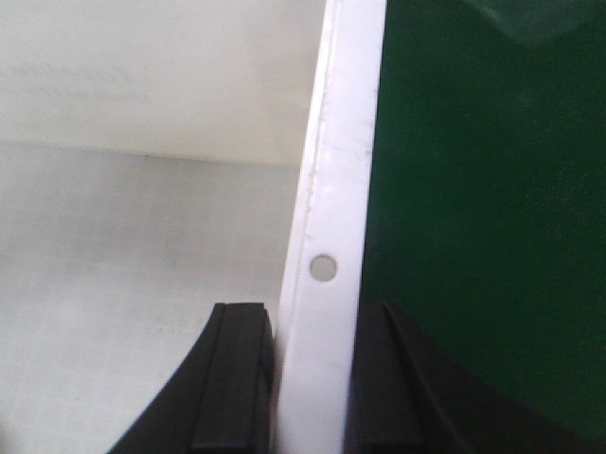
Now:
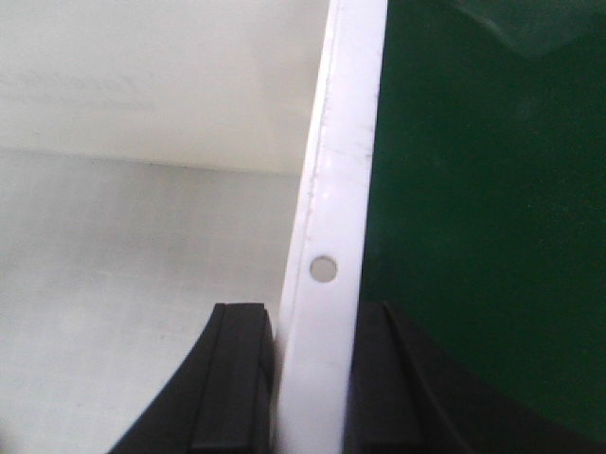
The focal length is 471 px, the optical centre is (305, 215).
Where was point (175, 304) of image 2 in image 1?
[172, 300]
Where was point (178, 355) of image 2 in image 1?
[176, 351]
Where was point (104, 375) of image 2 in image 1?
[101, 372]
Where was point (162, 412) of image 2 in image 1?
on the gripper
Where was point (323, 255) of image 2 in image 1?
[323, 254]
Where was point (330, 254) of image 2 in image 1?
[330, 253]
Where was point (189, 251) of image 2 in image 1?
[187, 246]
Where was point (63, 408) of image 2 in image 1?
[60, 405]
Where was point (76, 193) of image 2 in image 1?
[71, 187]
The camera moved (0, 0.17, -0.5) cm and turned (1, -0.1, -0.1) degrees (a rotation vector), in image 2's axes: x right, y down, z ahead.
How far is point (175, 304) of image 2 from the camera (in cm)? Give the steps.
In image 1: (172, 300)
Lens distortion: small
Without the rotation = (172, 300) rotated by (-1, 0.1, 0.1) degrees = (172, 308)
Disparity in y = 308 − 304 = 4 px, too small to triangulate
Depth by eye ≈ 31.1 cm
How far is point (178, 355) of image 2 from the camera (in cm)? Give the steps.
In image 1: (176, 351)
Lens distortion: small
Without the rotation = (176, 351) rotated by (-1, 0.1, 0.1) degrees = (176, 360)
Disparity in y = 360 − 355 = 5 px, too small to triangulate
Depth by eye ≈ 30.6 cm
